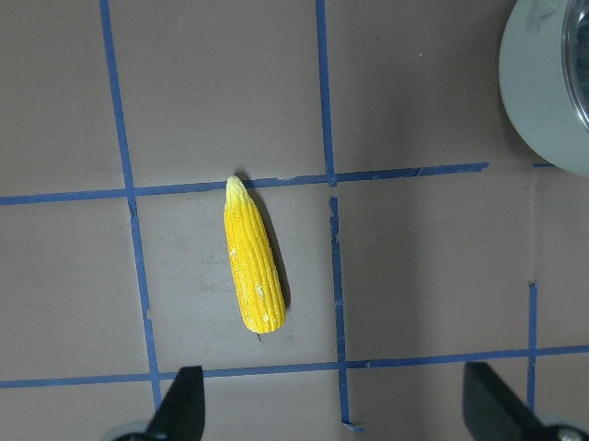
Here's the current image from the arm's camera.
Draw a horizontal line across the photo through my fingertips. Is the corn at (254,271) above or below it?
Above.
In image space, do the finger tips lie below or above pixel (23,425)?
Above.
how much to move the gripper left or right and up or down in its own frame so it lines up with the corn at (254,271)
Left by 6.2 cm / down by 3.6 cm.
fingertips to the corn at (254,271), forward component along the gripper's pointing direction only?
33.3 cm.
